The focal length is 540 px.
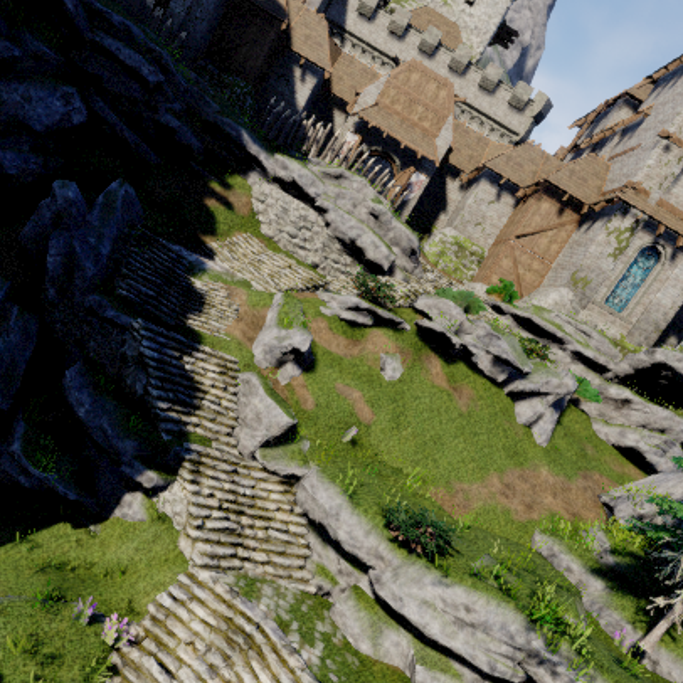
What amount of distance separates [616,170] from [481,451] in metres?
22.0

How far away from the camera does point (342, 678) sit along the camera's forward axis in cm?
1127

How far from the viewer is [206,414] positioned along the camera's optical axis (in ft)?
52.9

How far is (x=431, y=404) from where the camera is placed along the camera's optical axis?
2184cm

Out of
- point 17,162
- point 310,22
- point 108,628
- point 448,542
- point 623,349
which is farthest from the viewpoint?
point 310,22

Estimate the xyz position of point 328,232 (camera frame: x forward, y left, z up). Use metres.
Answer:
(28.45, 0.87, 5.36)

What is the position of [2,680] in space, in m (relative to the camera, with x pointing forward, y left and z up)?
(8.41, 6.16, -6.16)

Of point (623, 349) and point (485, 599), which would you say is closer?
point (485, 599)

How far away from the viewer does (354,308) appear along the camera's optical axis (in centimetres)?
2243

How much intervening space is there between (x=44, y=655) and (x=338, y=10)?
2080 inches

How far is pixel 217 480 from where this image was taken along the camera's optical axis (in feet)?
48.3

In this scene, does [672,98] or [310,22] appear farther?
[310,22]

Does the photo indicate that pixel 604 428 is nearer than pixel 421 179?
Yes

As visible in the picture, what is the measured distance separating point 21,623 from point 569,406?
2490 cm

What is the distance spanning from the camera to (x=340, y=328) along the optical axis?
2234 cm

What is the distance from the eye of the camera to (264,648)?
10964 millimetres

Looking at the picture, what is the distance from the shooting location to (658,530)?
14.6 metres

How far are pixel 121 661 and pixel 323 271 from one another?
21513 millimetres

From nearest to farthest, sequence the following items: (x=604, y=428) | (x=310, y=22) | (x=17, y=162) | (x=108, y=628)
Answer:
(x=108, y=628), (x=17, y=162), (x=604, y=428), (x=310, y=22)

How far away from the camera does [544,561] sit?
17.0 m

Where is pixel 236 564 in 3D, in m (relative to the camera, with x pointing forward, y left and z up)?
(13.05, 2.73, -5.76)

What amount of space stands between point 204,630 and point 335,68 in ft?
124

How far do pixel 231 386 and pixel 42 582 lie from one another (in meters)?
8.41
